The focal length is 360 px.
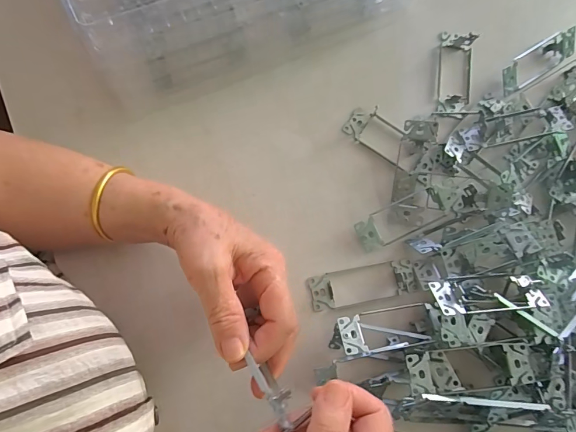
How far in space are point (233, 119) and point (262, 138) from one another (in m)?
0.04

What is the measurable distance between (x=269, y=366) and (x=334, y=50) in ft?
1.10

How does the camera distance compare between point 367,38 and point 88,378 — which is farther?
point 367,38

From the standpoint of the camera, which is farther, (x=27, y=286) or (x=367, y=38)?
(x=367, y=38)

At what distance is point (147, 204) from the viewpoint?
0.29m

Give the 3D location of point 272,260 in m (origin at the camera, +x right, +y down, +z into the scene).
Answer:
(-0.011, 0.032, 0.266)

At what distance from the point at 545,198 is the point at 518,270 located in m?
0.09

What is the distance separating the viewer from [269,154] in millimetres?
388

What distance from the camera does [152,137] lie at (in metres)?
0.39

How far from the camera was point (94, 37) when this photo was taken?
11.97 inches

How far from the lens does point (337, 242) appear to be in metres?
0.37

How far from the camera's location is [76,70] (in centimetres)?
44.4

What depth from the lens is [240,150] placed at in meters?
0.39

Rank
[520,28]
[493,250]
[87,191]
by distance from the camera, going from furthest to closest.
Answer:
[520,28], [493,250], [87,191]

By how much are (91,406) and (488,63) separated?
48.9 centimetres

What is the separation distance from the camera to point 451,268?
35.5 cm

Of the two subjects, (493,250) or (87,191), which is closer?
(87,191)

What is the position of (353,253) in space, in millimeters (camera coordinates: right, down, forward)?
(66, 37, 368)

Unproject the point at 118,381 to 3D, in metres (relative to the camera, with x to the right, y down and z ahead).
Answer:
(-0.102, 0.100, 0.219)

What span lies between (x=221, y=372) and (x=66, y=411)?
0.17 m

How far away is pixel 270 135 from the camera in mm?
392

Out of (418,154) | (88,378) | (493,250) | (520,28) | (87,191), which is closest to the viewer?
(88,378)

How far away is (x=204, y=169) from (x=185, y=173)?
0.068ft
